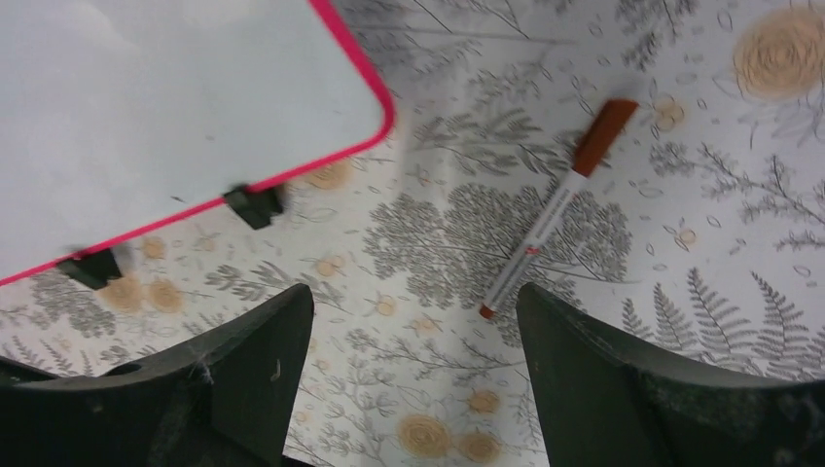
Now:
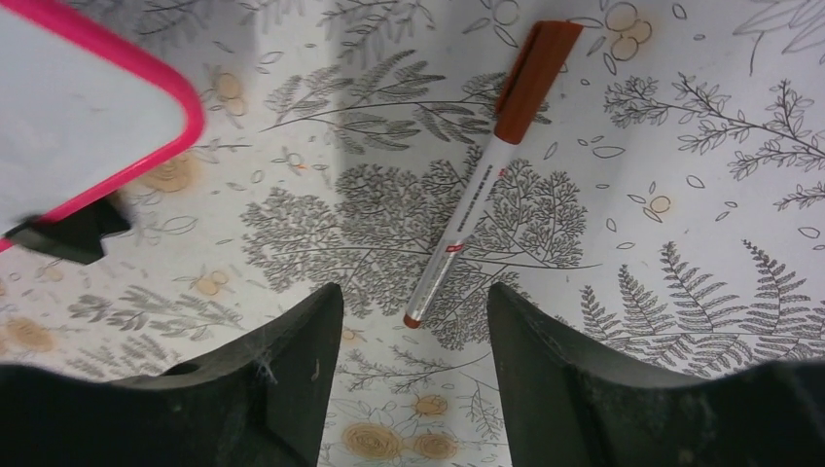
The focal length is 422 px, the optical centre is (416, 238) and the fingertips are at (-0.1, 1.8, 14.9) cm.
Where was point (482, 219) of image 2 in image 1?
[553, 234]
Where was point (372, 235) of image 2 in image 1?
[467, 239]
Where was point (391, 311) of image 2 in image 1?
[468, 305]
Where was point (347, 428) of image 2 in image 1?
[405, 419]
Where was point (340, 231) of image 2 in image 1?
[444, 232]
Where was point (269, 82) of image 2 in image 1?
[420, 119]
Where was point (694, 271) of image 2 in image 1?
[713, 295]
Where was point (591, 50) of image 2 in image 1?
[643, 121]
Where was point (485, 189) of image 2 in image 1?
[562, 207]
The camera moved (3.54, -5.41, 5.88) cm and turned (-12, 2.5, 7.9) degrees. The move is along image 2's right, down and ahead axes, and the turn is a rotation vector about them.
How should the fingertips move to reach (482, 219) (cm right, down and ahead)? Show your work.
In image 1: (553, 234)
Lens distortion: small
Corrected for the turn = (553, 234) rotated by (12, -2.5, -7.9) degrees = (529, 127)
Disparity in y = 127 - 219 = -92 px
Pixels from centre = 127 - 238 = -111 px
Depth = (focal length · move down - pixels from centre · move ahead) / disparity = (422 · (-5.41) - (-111) · 5.88) / (-92) = (-2283.02 - (-652.68)) / (-92) = -1630.34 / (-92) = 17.7 cm
Right of the camera = (x - centre x) · depth / focal length = (482 - 416) · 17.7 / 422 = 2.8 cm
Down from the camera = (y - centre y) · depth / focal length = (219 - 238) · 17.7 / 422 = -0.8 cm
From the fingertips = (right, down, depth) - fingertips = (2.8, -0.8, 17.7) - (-0.1, 1.8, 14.9) = (2.9, -2.6, 2.8) cm
Would closing now pinch that exact spot? no
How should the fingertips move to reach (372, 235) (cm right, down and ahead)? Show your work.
In image 1: (467, 239)
Lens distortion: small
Corrected for the turn = (467, 239) rotated by (12, -2.5, -7.9) degrees = (443, 144)
Disparity in y = 144 - 235 = -91 px
Pixels from centre = 144 - 238 = -94 px
Depth = (focal length · move down - pixels from centre · move ahead) / disparity = (422 · (-5.41) - (-94) · 5.88) / (-91) = (-2283.02 - (-552.72)) / (-91) = -1730.3 / (-91) = 19.0 cm
Right of the camera = (x - centre x) · depth / focal length = (372 - 416) · 19.0 / 422 = -2.0 cm
Down from the camera = (y - centre y) · depth / focal length = (235 - 238) · 19.0 / 422 = -0.1 cm
From the fingertips = (right, down, depth) - fingertips = (-2.0, -0.1, 19.0) - (-0.1, 1.8, 14.9) = (-1.9, -1.9, 4.1) cm
Would closing now pinch that exact spot? no
